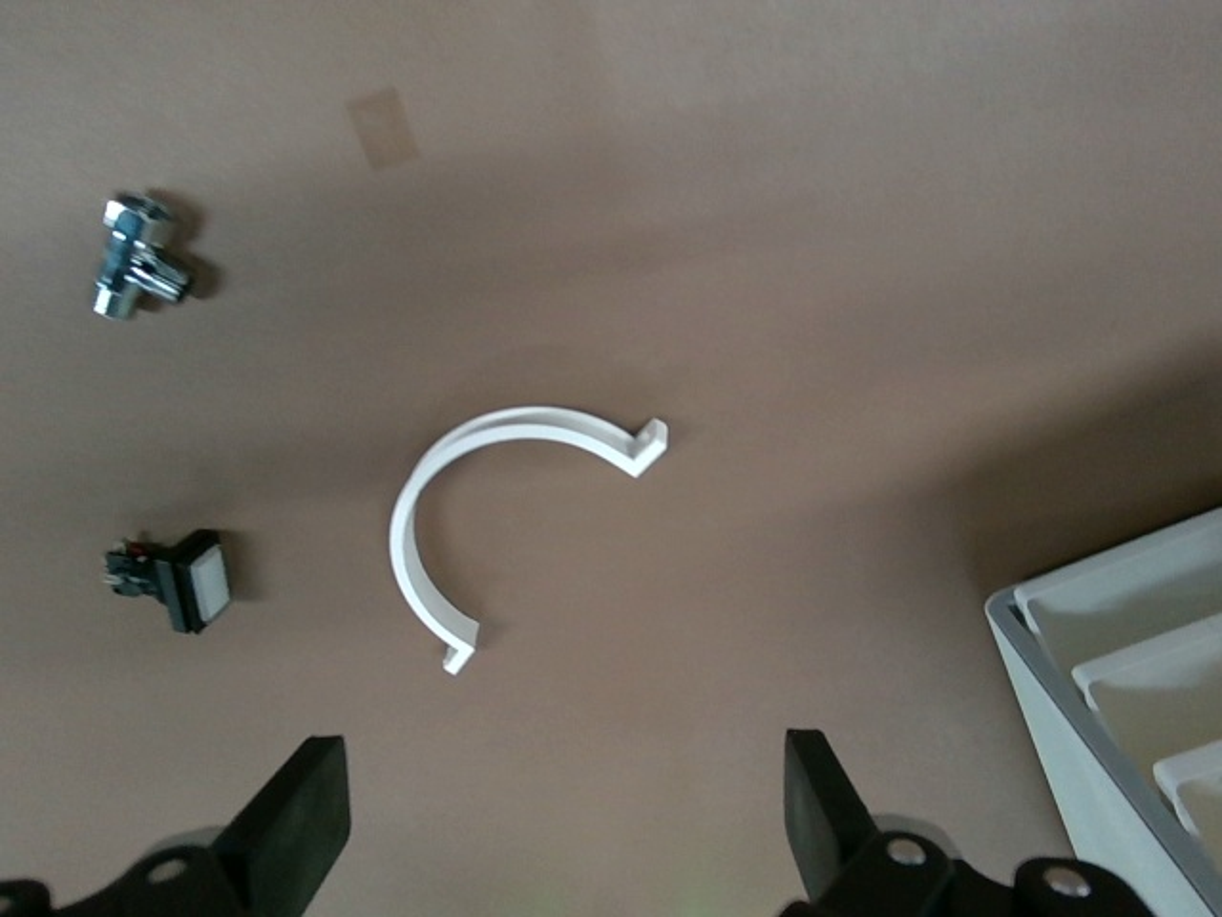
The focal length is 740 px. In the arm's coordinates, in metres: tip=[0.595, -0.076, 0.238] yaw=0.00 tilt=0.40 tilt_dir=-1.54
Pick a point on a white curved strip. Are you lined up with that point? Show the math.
White curved strip: pixel (558, 425)
Spot straight below the gripper: (586, 365)
Offset right in the image ≈ -0.016 m
Offset up in the image ≈ -0.029 m
Image right, in the arm's axes = (cos(yaw), sin(yaw)) = (cos(0.00), sin(0.00)) = (1.000, 0.000)
Image up, in the arm's axes = (-sin(yaw), cos(yaw)) = (0.000, 1.000)
Move = offset right · image right + offset up · image up = -0.016 · (1.000, 0.000) + (-0.029) · (0.000, 1.000) = (-0.016, -0.029) m
Goal = tip + move = (0.595, -0.076) + (-0.016, -0.029) = (0.579, -0.105) m
Distance to move = √((-0.016)² + (-0.029)²) = 0.033 m
Lined up (within 0.02 m)? 0.033 ≥ 0.02, so no
